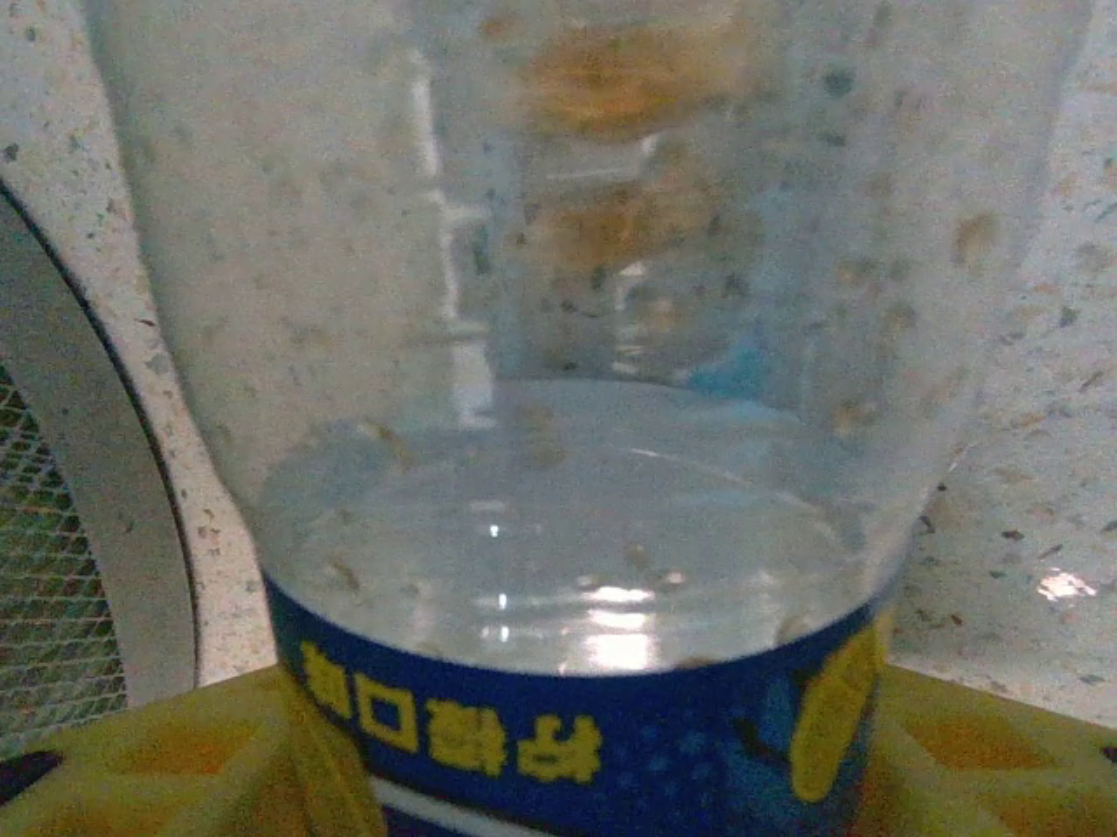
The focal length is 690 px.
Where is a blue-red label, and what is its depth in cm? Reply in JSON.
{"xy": [746, 745], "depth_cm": 5.3}
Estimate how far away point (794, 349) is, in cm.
8.6
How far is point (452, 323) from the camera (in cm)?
9.7
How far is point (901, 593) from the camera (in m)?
0.093
